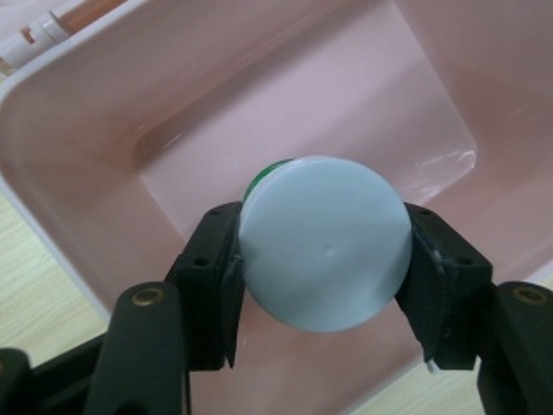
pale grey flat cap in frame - Yes.
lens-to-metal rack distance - No metal rack in this image.
